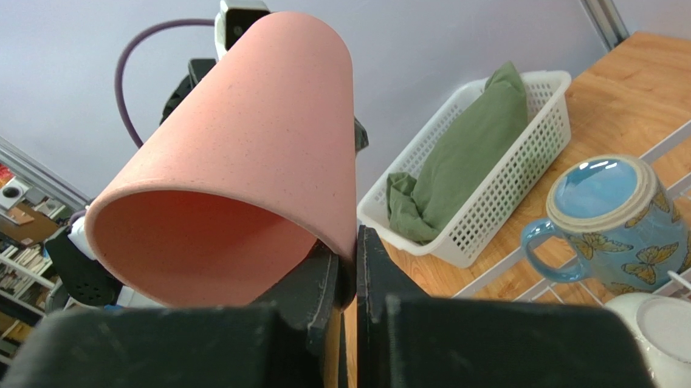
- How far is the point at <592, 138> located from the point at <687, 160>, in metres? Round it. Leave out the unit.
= 0.14
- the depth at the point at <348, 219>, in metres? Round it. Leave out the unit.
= 0.12
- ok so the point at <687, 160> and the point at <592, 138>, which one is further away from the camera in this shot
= point at <592, 138>
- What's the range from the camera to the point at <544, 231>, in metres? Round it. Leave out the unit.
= 0.36
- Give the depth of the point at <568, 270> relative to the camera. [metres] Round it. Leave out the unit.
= 0.40
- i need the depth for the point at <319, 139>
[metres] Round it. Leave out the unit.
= 0.13
